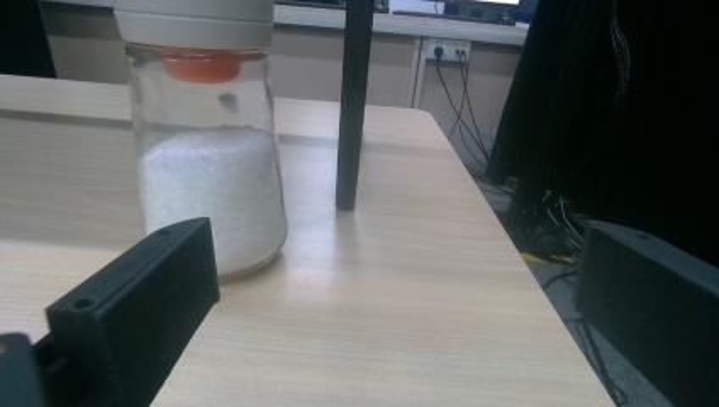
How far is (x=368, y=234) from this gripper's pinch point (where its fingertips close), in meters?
0.12

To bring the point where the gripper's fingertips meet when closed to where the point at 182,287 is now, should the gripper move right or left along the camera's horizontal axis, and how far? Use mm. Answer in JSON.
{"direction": "left", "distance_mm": 43}

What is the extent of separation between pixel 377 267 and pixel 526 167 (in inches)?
51.75

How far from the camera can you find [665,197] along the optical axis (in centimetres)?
107.3

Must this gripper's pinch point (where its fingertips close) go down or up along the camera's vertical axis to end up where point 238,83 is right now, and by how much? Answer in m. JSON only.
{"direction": "up", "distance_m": 0.054}

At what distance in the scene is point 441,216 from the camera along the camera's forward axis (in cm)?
25.5

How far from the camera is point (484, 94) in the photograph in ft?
5.24

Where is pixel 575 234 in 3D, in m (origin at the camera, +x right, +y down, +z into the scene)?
(0.793, 0.114, 1.345)

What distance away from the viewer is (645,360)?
0.242ft

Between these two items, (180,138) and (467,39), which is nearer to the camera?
(180,138)

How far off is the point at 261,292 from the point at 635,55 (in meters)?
1.31

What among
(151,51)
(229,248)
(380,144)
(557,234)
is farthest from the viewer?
(557,234)

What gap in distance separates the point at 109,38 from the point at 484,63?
160.3 cm

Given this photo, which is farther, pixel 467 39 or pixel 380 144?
pixel 467 39

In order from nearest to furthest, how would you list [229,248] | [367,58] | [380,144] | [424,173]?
[229,248], [367,58], [424,173], [380,144]

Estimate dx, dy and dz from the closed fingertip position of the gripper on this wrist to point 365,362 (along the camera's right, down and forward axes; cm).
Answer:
(-0.6, 5.5, 3.1)

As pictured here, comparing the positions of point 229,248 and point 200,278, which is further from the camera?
point 229,248

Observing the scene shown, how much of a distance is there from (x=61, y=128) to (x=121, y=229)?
9.06 inches

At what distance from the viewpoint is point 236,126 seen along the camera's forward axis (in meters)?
0.15

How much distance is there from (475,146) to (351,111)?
5.258 feet

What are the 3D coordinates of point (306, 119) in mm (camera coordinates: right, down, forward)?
(-65, -103, 453)

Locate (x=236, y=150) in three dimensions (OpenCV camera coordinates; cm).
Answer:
(-5.0, -2.2, 15.2)

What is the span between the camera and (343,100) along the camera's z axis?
8.07 inches

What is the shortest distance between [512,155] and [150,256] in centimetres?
147.6

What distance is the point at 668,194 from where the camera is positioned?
1065 mm

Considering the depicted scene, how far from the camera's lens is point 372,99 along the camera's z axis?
162.8 cm

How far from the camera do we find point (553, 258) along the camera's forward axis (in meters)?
1.38
